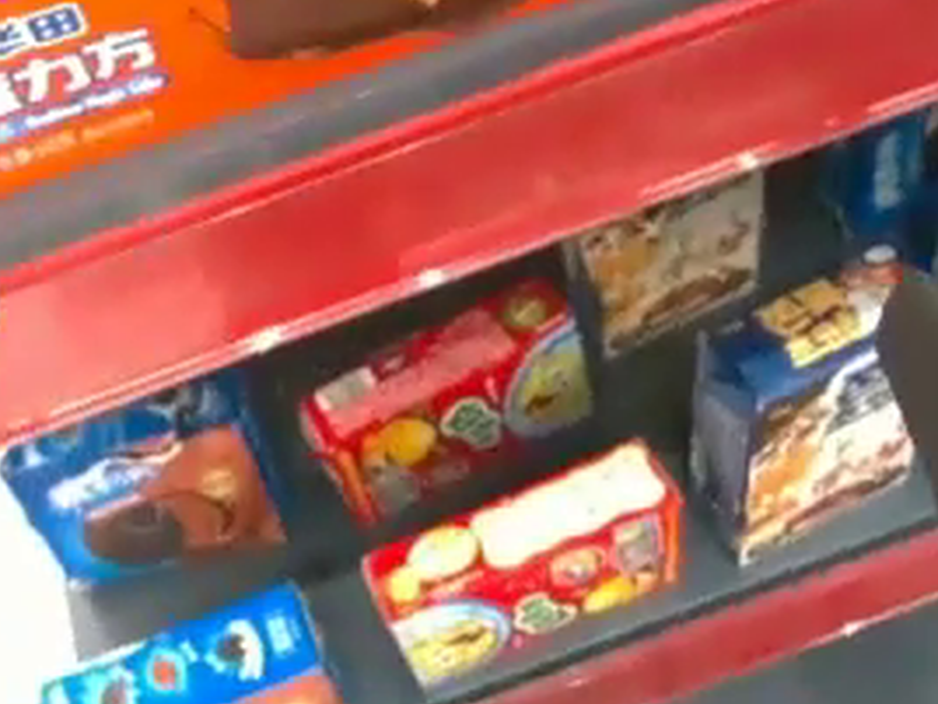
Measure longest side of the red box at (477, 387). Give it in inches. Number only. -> 5.9
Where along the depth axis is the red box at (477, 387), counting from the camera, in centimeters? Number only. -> 60.7
